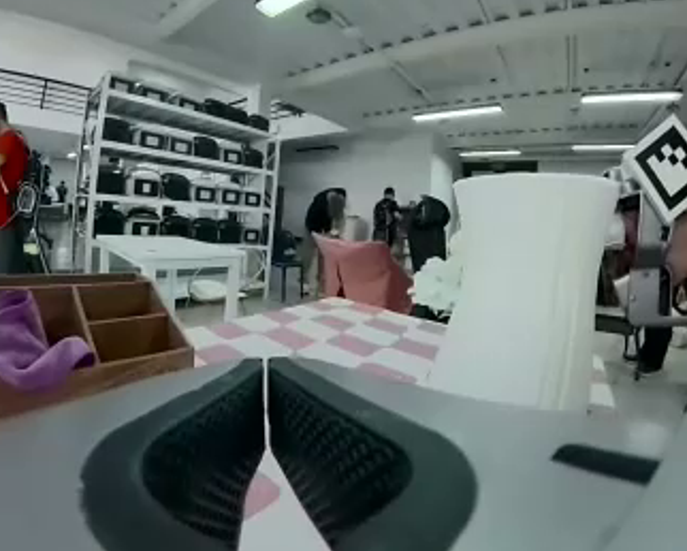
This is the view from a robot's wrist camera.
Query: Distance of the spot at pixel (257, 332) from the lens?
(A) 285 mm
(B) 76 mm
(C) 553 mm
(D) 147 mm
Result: C
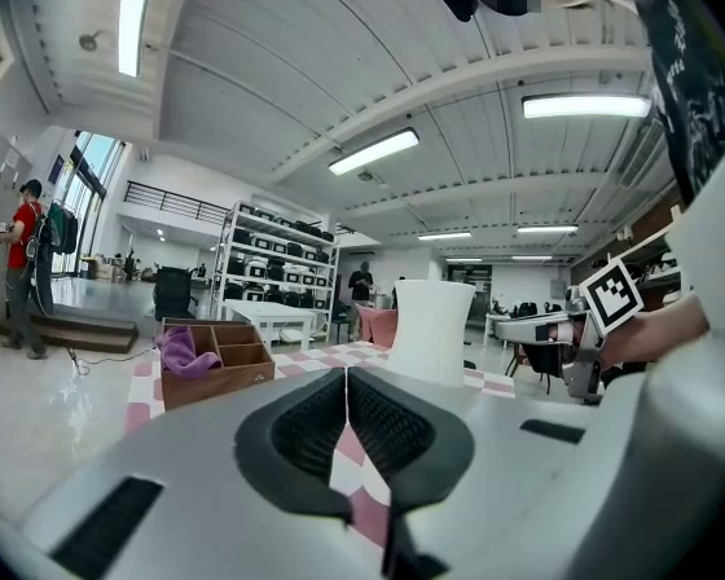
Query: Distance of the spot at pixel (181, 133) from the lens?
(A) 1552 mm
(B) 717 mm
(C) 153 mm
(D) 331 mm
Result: A
